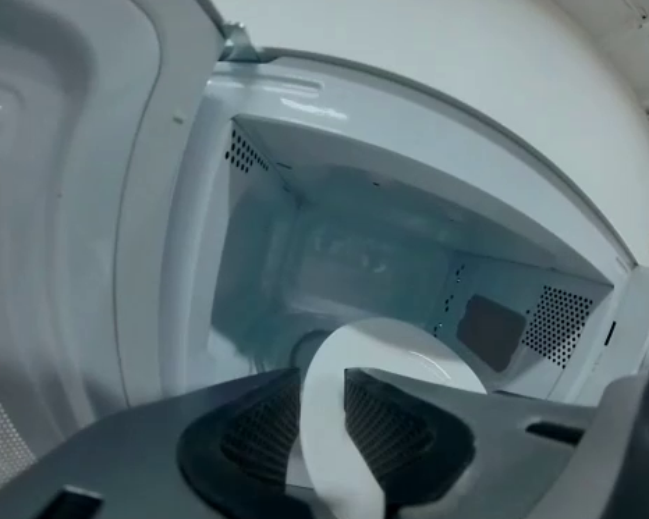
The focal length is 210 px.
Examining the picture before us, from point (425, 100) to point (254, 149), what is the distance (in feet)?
0.277

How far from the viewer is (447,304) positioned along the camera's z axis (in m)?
0.321

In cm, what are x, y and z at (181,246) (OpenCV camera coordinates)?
(-5.7, -0.5, 7.5)

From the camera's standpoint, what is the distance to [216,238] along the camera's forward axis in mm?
95

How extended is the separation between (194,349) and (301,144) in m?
0.118

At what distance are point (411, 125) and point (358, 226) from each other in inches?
10.65

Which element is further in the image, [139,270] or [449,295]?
[449,295]

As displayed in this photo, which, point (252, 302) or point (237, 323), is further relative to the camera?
point (252, 302)

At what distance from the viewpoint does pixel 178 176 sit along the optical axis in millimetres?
64

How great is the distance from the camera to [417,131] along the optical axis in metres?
0.072

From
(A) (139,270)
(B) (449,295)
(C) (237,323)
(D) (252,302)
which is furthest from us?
(B) (449,295)

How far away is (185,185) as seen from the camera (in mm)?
68

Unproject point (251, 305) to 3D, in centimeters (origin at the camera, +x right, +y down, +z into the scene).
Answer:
(-9.1, 5.7, 25.0)

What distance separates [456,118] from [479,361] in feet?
0.888

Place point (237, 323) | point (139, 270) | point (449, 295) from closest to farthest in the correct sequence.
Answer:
point (139, 270), point (237, 323), point (449, 295)

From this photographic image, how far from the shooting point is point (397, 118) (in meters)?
0.071

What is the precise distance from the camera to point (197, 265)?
0.085 meters

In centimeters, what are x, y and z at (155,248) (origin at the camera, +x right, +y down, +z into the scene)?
(-6.0, -0.5, 6.3)

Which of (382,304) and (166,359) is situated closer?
(166,359)

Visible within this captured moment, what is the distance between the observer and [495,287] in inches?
9.06

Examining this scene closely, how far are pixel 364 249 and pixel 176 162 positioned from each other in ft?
1.019

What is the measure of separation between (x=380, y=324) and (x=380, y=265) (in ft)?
0.721

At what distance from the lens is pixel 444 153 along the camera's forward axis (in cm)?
7.3
